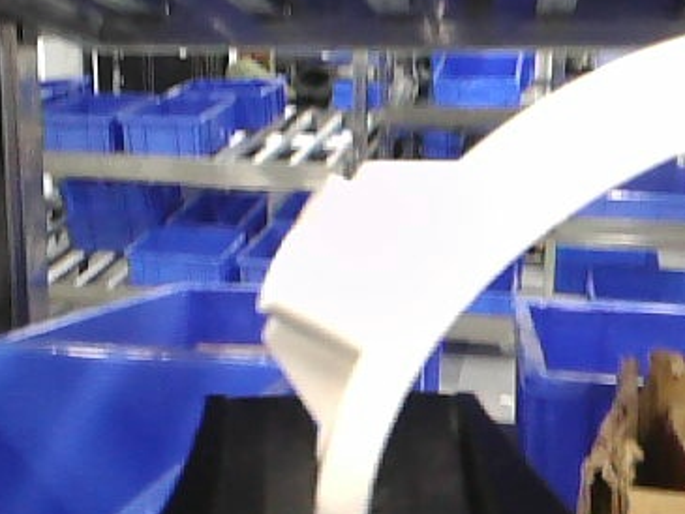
Q: Taking depth into account, what's the distance between point 455,492 and the similar white arch located at 488,166, in centimeters? Roughly is fine.
A: 4 cm
Q: Is the distance from the camera to point 578,141 smaller than the distance from the camera to point 460,10?
A: Yes
Q: Is the distance from the camera to the similar white arch located at 488,166 smaller than the distance from the camera to point 289,51?
A: Yes
Q: Determine whether point 554,391 is located at a distance greater than 100 cm from the camera.
A: No
Q: Please compare point 455,492 and point 552,329 and say which is nearer to the camera.
A: Point 455,492
